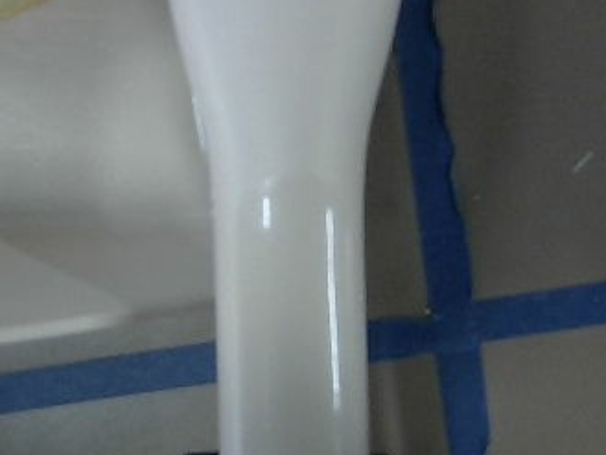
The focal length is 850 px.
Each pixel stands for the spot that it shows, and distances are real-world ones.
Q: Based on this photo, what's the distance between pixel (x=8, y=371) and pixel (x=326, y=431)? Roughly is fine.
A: Approximately 0.10 m
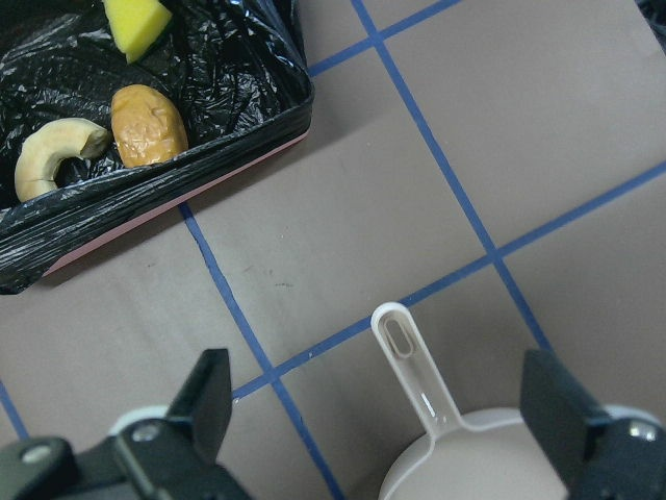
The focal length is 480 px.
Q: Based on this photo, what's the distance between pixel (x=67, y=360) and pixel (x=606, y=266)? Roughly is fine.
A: Approximately 0.50 m
